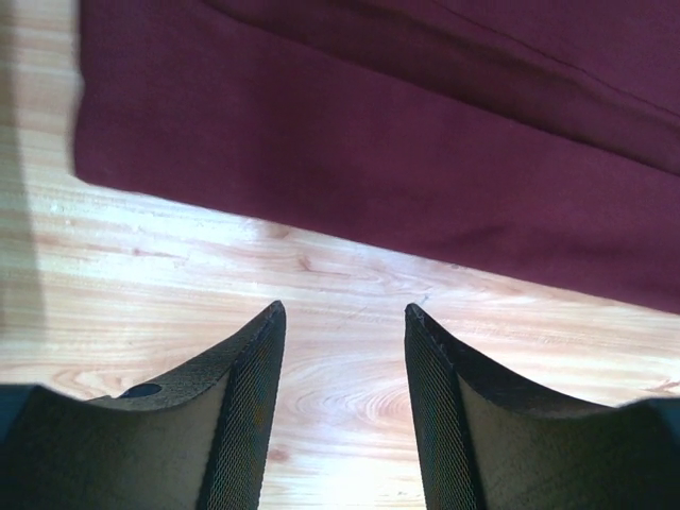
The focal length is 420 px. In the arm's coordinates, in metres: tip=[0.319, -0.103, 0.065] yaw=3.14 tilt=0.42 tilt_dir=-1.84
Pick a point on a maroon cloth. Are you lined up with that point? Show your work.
Maroon cloth: at (502, 138)
Going straight down, the gripper lands at: (331, 249)
Offset right in the image ≈ 0.074 m
Offset up in the image ≈ 0.052 m
Image right, in the arm's axes = (cos(yaw), sin(yaw)) = (cos(3.14), sin(3.14)) = (-1.000, 0.002)
Image up, in the arm's axes = (-sin(yaw), cos(yaw)) = (-0.002, -1.000)
Move = offset right × image right + offset up × image up = 0.074 × (-1.000, 0.002) + 0.052 × (-0.002, -1.000) = (-0.074, -0.052) m
Goal = tip + move = (0.319, -0.103) + (-0.074, -0.052) = (0.245, -0.155) m
Length of the move = √((-0.074)² + (-0.052)²) = 0.090 m
Lined up (within 0.02 m)? 0.090 ≥ 0.02, so no
